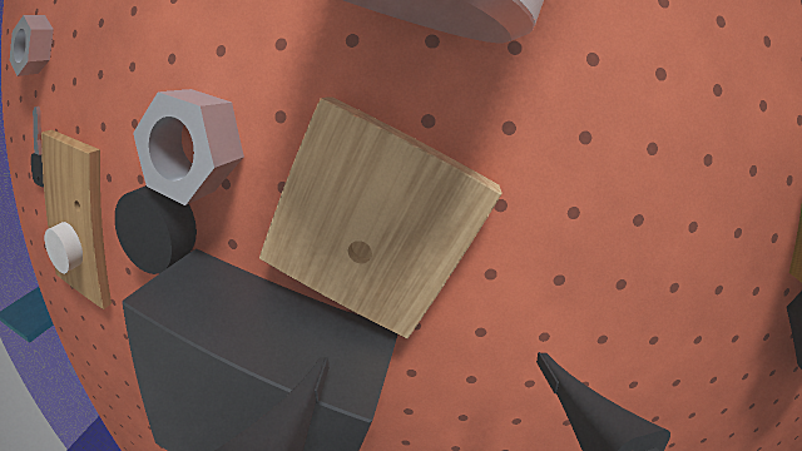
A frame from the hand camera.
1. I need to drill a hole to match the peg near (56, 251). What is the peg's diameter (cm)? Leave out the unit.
2.9
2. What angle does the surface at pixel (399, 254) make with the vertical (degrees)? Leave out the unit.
90
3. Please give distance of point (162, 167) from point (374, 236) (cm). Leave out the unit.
8.9
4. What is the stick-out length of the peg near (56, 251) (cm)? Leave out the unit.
1.2
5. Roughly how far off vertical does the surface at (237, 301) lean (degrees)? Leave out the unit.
0
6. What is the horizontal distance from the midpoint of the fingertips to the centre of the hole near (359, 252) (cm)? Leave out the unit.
4.0
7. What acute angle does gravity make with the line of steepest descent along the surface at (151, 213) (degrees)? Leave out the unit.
89
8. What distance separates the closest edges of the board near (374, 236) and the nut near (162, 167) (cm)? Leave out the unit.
2.4
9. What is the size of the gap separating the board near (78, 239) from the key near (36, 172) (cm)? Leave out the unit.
0.5
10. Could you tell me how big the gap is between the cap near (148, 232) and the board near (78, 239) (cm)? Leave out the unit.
3.5
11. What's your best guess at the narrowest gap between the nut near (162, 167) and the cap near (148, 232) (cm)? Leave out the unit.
0.7
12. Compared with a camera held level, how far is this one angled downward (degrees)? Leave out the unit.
68
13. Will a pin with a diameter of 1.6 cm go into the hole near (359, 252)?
No
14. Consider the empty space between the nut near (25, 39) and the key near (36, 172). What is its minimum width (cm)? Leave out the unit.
2.1
